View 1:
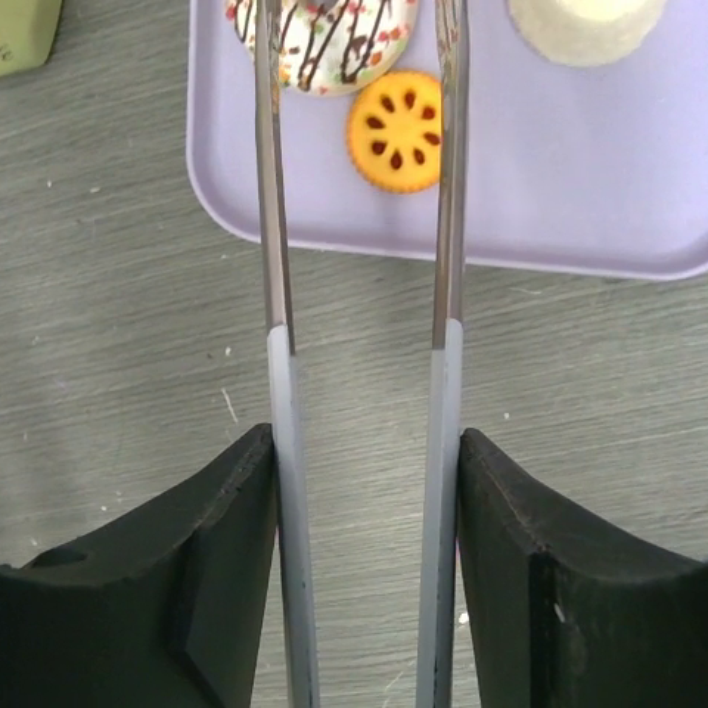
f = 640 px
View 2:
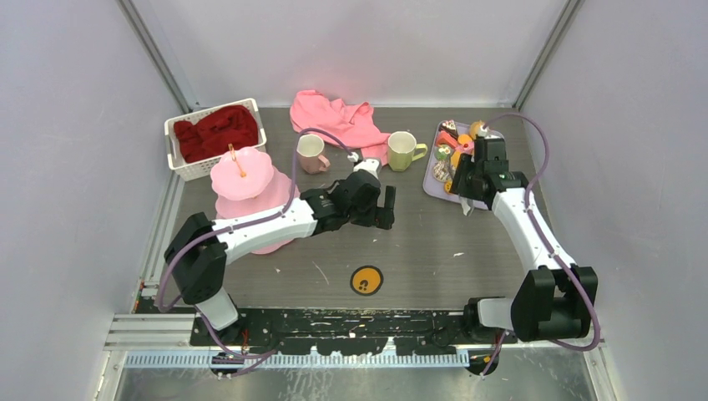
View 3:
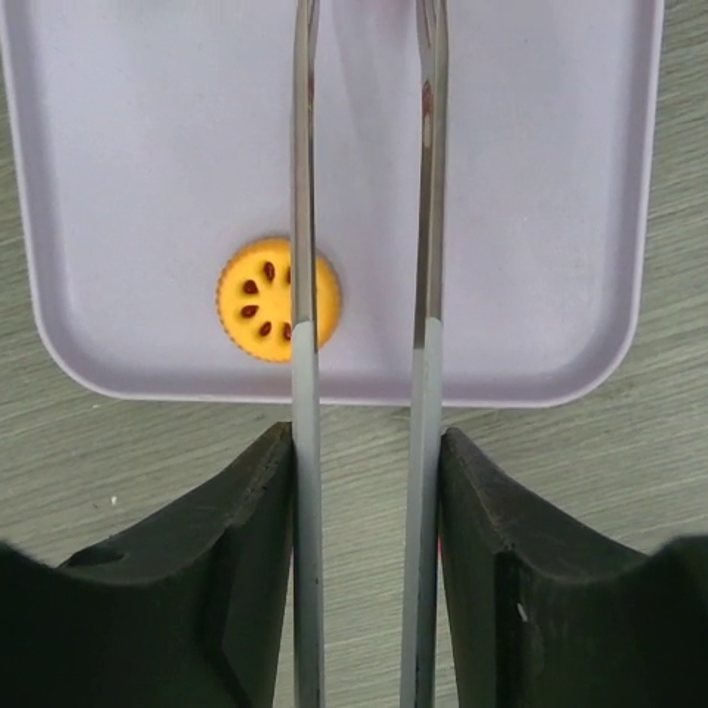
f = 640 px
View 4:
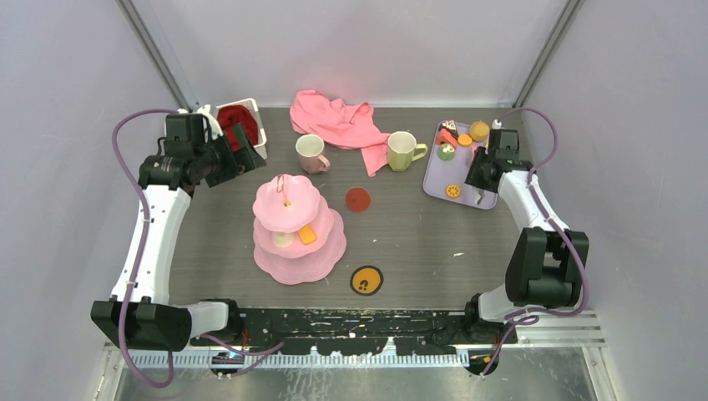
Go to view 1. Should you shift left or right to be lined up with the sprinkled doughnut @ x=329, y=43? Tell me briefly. Pretty sure it's left.
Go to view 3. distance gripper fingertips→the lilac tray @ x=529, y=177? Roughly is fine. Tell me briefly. The gap is 125 millimeters.
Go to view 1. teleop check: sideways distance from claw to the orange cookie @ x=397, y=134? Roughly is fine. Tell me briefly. 11 millimeters right, roughly.
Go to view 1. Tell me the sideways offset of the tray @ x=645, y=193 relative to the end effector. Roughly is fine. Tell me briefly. Estimate: 107 millimeters right.
